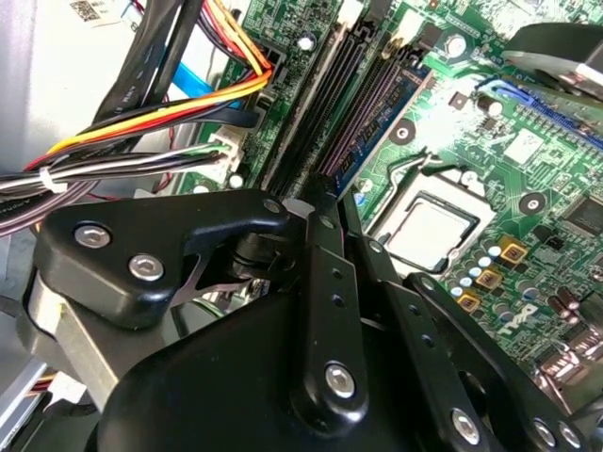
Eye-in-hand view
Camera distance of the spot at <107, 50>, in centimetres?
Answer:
17.0 centimetres
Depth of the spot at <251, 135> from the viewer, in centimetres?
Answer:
16.8 centimetres
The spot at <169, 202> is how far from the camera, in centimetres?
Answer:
9.4 centimetres
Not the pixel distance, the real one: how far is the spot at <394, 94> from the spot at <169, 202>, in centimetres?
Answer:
9.9 centimetres
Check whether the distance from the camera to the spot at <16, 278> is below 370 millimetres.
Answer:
yes
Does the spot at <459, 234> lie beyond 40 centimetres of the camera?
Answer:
no
